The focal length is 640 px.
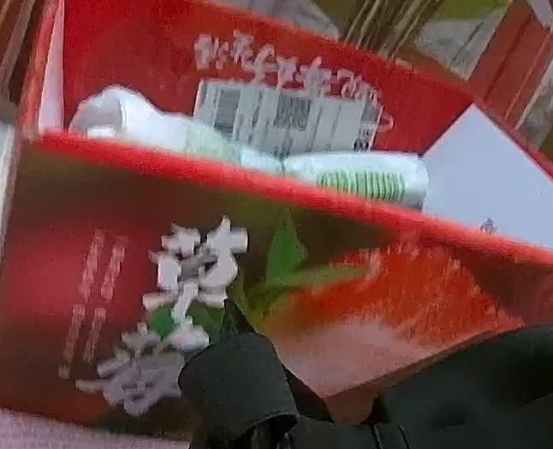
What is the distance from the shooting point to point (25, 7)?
0.467 meters

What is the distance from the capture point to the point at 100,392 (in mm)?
218

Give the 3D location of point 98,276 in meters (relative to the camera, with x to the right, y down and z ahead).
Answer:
(-0.054, 0.016, 0.190)

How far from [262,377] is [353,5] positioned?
48.2 cm

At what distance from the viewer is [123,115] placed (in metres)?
0.313

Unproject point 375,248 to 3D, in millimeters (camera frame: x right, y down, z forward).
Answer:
(33, 8, 210)

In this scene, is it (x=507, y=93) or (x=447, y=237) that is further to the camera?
(x=507, y=93)

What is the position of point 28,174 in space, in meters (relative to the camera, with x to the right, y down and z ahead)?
(-0.067, -0.015, 0.165)

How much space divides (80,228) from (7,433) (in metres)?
0.087

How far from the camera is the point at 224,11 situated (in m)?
0.373

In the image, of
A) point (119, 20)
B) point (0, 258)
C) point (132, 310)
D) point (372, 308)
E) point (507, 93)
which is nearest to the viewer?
point (0, 258)

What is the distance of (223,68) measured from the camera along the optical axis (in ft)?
1.287

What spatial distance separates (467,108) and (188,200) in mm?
328

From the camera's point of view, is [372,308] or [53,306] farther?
[372,308]

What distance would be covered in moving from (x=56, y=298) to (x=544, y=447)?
0.168m

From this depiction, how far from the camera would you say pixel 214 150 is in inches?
14.05

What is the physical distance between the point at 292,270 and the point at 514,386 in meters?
0.088

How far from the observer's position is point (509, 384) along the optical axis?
20.8 centimetres

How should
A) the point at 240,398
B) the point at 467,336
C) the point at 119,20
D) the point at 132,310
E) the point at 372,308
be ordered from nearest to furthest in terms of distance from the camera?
1. the point at 240,398
2. the point at 132,310
3. the point at 372,308
4. the point at 467,336
5. the point at 119,20

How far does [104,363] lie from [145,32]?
0.742ft

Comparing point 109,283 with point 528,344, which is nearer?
point 109,283

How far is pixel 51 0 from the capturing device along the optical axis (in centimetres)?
27.2

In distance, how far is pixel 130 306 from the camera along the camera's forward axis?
0.654 ft
